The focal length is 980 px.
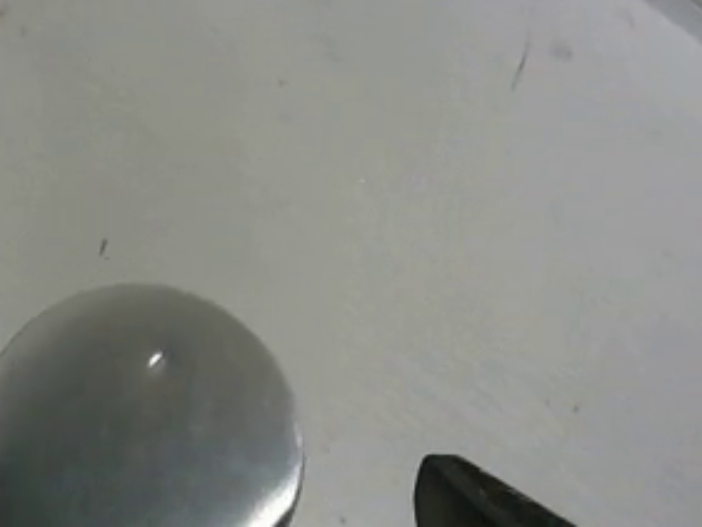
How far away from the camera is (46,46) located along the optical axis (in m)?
0.342

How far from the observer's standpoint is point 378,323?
1.149 ft

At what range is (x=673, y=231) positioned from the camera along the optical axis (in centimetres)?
40.7

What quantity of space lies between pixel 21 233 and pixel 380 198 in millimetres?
131

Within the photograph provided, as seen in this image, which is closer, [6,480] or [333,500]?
[6,480]

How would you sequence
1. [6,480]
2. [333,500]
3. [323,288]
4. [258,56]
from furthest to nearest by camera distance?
1. [258,56]
2. [323,288]
3. [333,500]
4. [6,480]

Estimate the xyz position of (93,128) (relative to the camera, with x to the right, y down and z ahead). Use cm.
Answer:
(-9.0, -4.7, 33.8)

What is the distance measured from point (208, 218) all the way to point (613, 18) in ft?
0.653

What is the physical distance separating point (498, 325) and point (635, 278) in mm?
63

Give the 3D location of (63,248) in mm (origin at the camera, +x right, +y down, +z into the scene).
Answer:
(-96, -5, 319)

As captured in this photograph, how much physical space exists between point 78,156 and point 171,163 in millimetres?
32

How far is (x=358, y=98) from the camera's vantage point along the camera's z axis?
379 millimetres

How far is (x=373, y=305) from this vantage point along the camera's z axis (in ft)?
1.155

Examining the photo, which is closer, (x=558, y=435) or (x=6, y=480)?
(x=6, y=480)

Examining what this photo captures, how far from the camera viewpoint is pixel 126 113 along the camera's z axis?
34.4 cm

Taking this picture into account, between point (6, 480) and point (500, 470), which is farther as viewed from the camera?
point (500, 470)

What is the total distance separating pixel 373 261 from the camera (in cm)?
35.8

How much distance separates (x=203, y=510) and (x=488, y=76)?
279 mm

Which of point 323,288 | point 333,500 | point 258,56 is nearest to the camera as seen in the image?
point 333,500

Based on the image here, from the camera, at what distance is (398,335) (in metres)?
0.351

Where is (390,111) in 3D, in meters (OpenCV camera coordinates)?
(0.014, -0.056, 0.382)

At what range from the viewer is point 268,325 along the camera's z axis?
1.098ft

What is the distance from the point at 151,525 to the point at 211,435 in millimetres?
19
